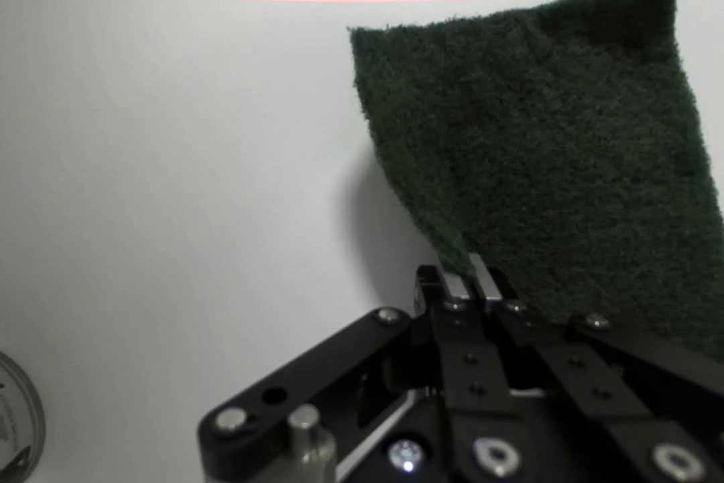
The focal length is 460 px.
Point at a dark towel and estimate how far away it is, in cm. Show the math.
Pixel: (587, 154)
Edges: (423, 233), (709, 167)
Span in pixels = √((709 - 423)² + (233 - 167)²) = 294 px
True span ≈ 10.2 cm
Distance from the camera = focal length · true span / span in pixels = 460 · 10.2 / 294 = 16.0 cm
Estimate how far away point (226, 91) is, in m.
0.184
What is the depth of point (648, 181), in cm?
16.3
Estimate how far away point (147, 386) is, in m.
0.198
